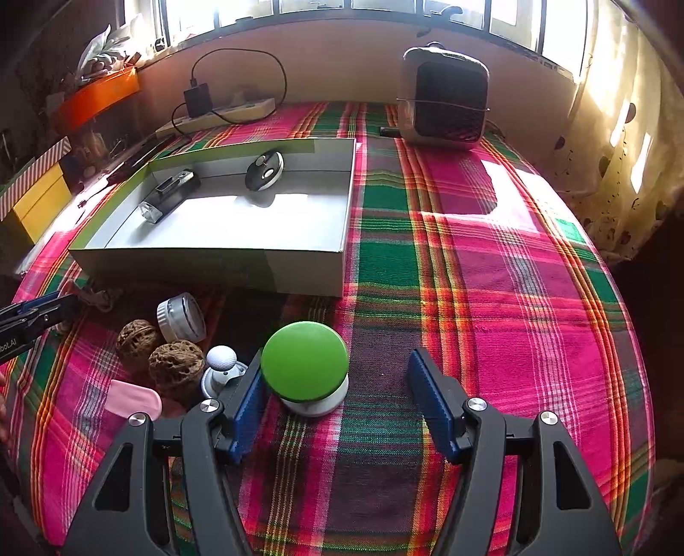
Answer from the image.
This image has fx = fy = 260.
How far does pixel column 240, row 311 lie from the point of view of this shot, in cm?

around 14.3 centimeters

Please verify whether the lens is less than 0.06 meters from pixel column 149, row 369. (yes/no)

no

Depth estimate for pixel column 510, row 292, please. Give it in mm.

around 148 millimeters

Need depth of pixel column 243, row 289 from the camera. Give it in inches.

around 5.9 inches

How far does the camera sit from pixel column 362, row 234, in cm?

around 18.1 centimeters

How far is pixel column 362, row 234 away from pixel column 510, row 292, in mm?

around 110 millimeters

